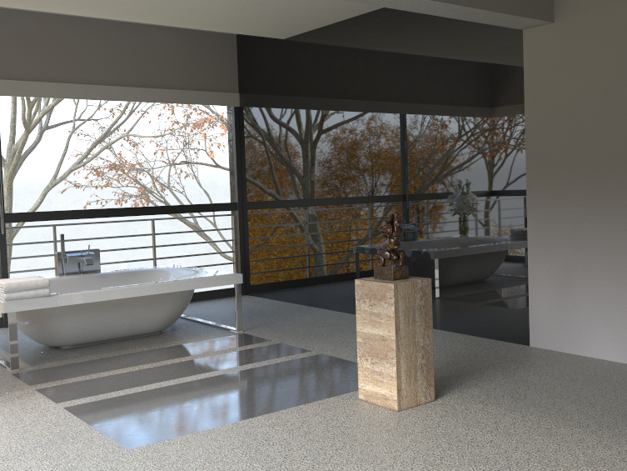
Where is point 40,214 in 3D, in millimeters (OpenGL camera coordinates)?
(-2654, 204, -7250)

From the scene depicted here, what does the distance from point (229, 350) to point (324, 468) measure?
2.55 m

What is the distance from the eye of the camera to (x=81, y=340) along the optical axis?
235 inches

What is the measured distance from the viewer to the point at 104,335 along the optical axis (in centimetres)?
608

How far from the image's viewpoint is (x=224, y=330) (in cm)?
653

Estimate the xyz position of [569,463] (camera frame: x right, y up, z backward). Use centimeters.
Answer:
(111, -98, -319)

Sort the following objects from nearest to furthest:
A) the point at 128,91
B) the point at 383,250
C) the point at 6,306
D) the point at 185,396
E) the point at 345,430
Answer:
the point at 345,430 → the point at 383,250 → the point at 185,396 → the point at 6,306 → the point at 128,91

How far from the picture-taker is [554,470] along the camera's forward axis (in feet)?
10.2

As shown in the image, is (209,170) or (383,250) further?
(209,170)

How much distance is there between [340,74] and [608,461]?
4668 mm

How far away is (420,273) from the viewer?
20.7ft

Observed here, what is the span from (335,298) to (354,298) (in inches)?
11.6

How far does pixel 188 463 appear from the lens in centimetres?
338

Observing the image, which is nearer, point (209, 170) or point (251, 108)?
point (251, 108)

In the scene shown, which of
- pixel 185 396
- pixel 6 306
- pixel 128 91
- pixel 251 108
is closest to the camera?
pixel 185 396

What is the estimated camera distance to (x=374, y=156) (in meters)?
6.68

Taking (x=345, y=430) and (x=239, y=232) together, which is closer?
(x=345, y=430)

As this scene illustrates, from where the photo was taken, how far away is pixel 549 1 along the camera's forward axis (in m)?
5.03

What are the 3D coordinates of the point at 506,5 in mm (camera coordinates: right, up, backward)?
(1261, 1500, -4760)

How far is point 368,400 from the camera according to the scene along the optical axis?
4.20m

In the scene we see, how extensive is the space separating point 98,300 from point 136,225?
3.90 m

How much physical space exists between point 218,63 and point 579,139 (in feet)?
15.1

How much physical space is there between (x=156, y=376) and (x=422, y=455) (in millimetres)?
2263
